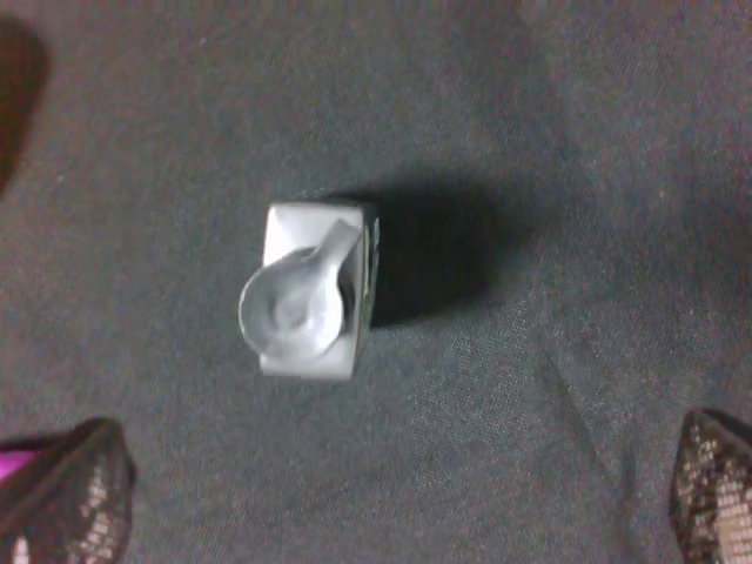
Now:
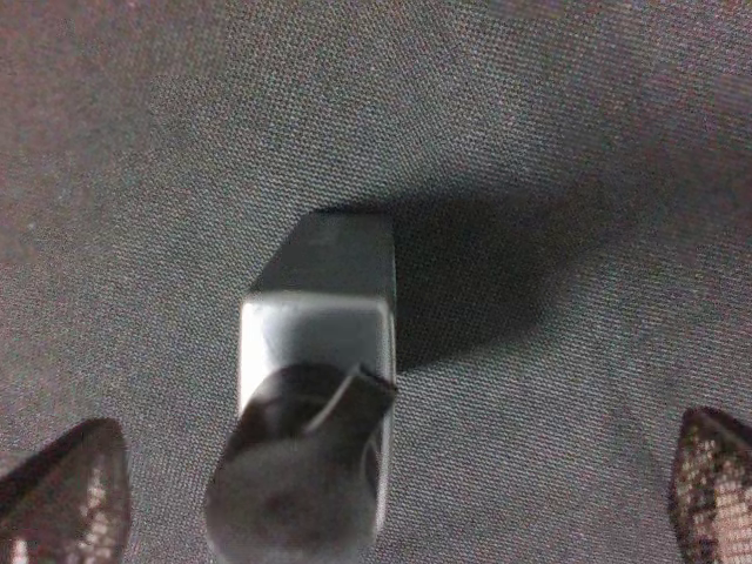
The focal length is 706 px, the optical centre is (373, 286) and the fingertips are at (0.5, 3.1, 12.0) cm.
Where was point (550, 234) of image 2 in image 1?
[494, 221]
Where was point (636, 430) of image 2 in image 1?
[560, 383]
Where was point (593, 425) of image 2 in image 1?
[527, 377]
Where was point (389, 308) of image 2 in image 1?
[364, 217]
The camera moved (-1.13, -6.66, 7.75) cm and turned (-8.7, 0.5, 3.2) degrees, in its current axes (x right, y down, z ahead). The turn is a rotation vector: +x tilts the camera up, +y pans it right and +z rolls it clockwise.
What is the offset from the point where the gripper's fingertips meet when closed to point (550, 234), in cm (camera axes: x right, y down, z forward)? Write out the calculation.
Same point in image 1: (494, 221)
Lens distortion: small
Corrected for the turn = (494, 221) rotated by (8.7, -0.5, -3.2) degrees = (484, 104)
Parallax in y = 104 - 234 = -130 px
Pixels from centre = 104 - 286 = -182 px
Depth = (focal length * move down - pixels from centre * move ahead) / parallax = (706 * (-6.66) - (-182) * 7.75) / (-130) = (-4701.96 - (-1410.5)) / (-130) = -3291.46 / (-130) = 25.3 cm
Right of the camera = (x - centre x) * depth / focal length = (550 - 373) * 25.3 / 706 = 6.3 cm
Down from the camera = (y - centre y) * depth / focal length = (234 - 286) * 25.3 / 706 = -1.9 cm
From the fingertips = (right, down, depth) - fingertips = (6.3, -1.9, 25.3) - (0.5, 3.1, 12.0) = (5.8, -5.0, 13.3) cm
Would closing now pinch that exact spot? no
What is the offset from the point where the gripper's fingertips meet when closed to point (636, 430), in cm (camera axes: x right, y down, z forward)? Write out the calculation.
Same point in image 1: (560, 383)
Lens distortion: small
Corrected for the turn = (560, 383) rotated by (8.7, -0.5, -3.2) degrees = (554, 265)
Parallax in y = 265 - 430 = -165 px
Pixels from centre = 265 - 286 = -21 px
Depth = (focal length * move down - pixels from centre * move ahead) / parallax = (706 * (-6.66) - (-21) * 7.75) / (-165) = (-4701.96 - (-162.75)) / (-165) = -4539.21 / (-165) = 27.5 cm
Right of the camera: about 10.1 cm
Down from the camera: about 5.5 cm
From the fingertips = (right, down, depth) - fingertips = (10.1, 5.5, 27.5) - (0.5, 3.1, 12.0) = (9.6, 2.4, 15.5) cm
Would closing now pinch that exact spot? no
